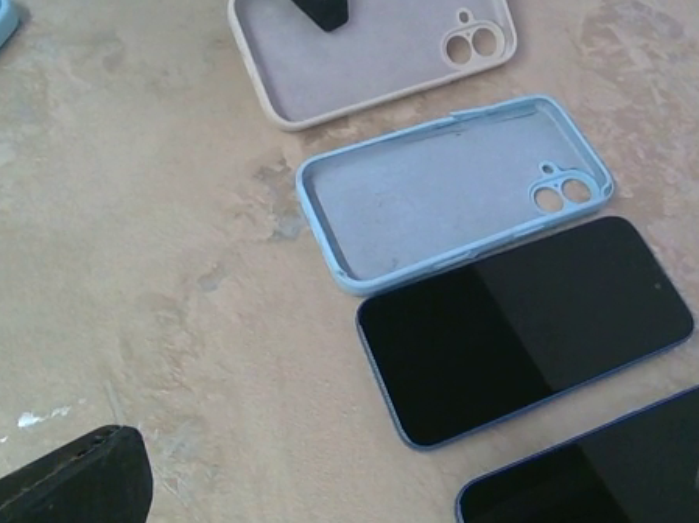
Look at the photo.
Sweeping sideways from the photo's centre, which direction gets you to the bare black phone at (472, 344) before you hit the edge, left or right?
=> Right.
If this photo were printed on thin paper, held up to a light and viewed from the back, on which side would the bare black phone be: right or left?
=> Left.
